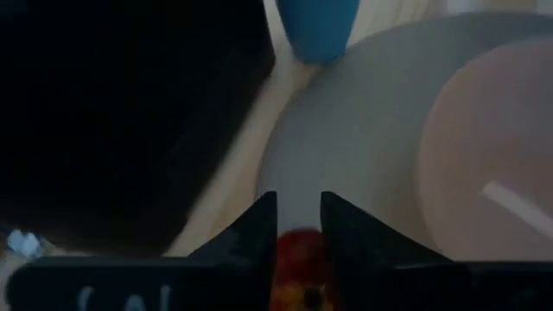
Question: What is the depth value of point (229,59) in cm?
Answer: 20.1 centimeters

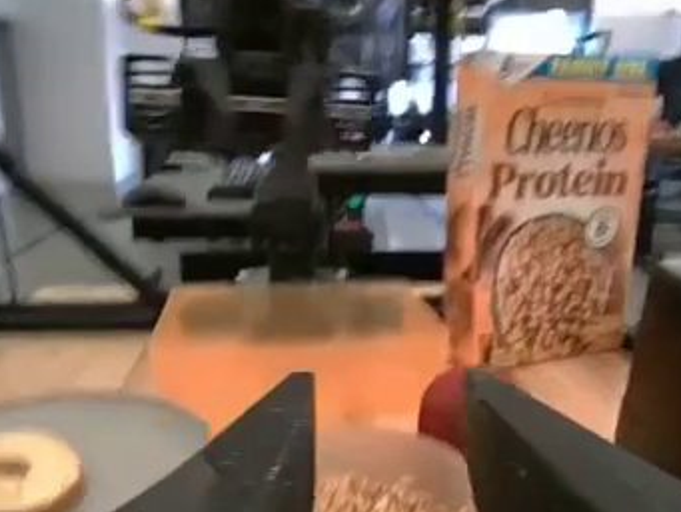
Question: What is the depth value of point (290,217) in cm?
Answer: 71.9 centimeters

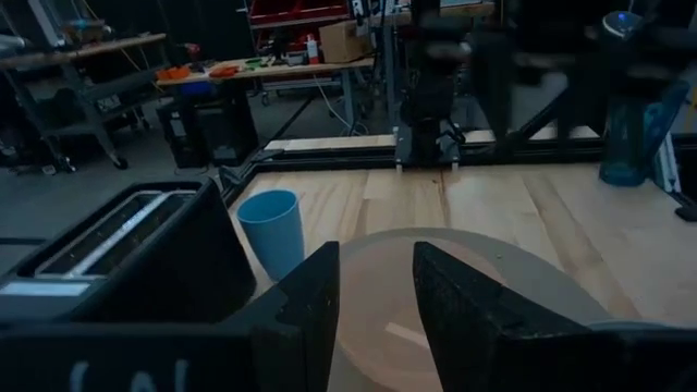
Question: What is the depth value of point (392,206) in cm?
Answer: 61.1 centimeters

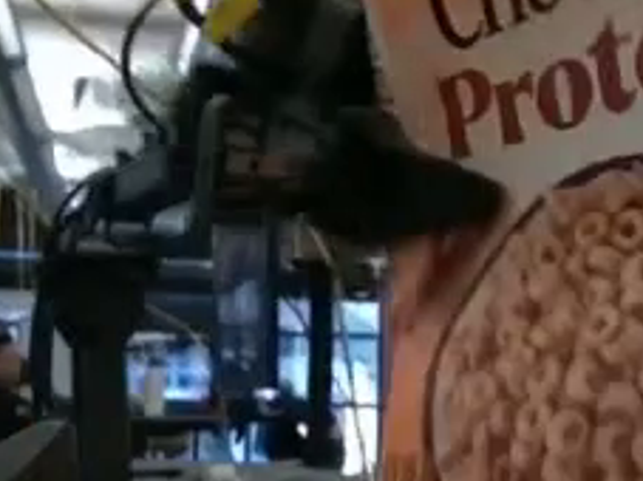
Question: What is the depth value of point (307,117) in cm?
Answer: 39.8 centimeters

